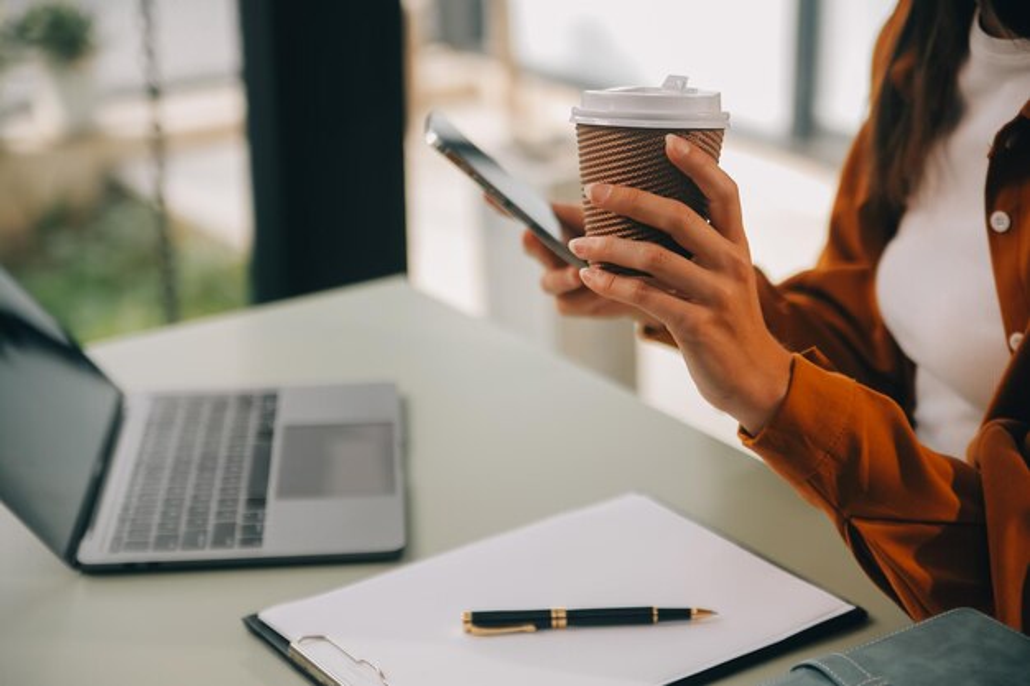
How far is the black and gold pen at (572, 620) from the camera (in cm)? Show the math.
Edge pixels: (462, 623), (710, 617)
Actual span across the view ≈ 17.0 cm
Apparent span = √((710 - 462)² + (623 - 617)²) = 248 px
Focal length ≈ 1280 px
Distance = focal length · actual span / apparent span = 1280 · 17.0 / 248 = 87.7 cm
